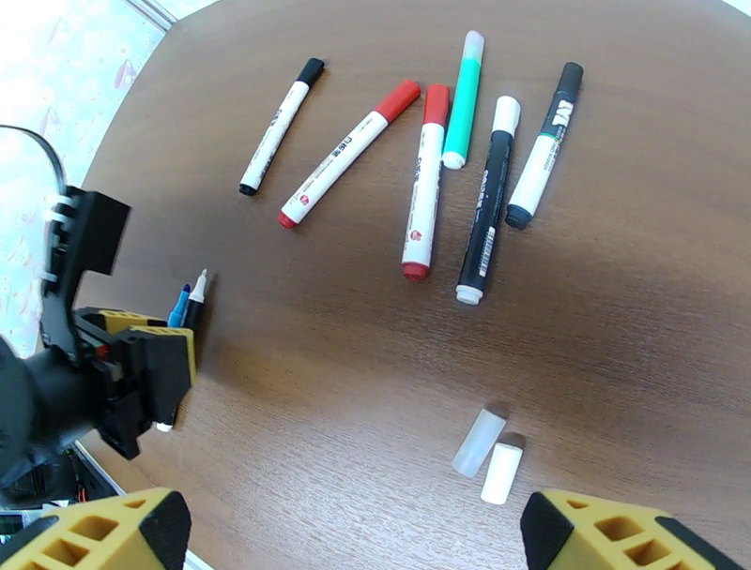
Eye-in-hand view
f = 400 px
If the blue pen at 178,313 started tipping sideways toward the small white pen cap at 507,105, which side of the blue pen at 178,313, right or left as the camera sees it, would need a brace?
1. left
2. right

2. right

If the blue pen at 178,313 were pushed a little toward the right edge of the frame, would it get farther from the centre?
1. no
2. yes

1. no

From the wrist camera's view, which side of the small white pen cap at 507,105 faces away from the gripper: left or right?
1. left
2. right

2. right

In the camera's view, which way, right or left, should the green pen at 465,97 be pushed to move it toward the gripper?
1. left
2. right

1. left

